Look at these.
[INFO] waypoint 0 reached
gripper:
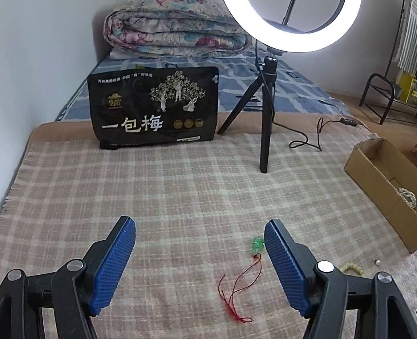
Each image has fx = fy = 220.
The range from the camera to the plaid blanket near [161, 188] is 34.3 cm.
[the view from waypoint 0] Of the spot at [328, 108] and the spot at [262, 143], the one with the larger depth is the spot at [328, 108].
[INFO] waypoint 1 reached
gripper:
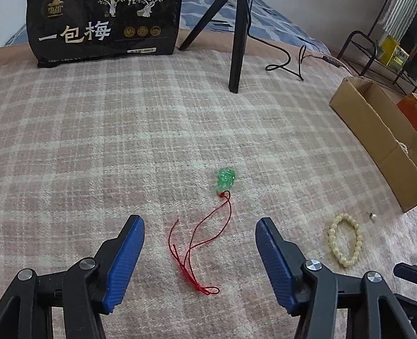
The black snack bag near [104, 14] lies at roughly 23.4 cm from the camera.
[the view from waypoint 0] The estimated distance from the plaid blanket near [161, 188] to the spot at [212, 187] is 8.1 cm.
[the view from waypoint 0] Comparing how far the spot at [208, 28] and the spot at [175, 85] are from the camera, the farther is the spot at [208, 28].
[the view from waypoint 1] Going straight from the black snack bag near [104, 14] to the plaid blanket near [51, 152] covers 20.8 cm.
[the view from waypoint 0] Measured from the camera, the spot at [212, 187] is 35.7 cm away.
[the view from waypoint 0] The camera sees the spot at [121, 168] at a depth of 36.3 cm.
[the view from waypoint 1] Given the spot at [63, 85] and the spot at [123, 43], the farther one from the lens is the spot at [123, 43].
